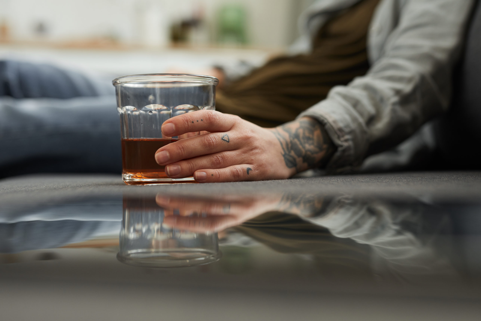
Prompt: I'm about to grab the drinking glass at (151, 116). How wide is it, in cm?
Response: Just about 10 cm.

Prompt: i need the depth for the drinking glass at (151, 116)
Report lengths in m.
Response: About 0.42 m from the camera.

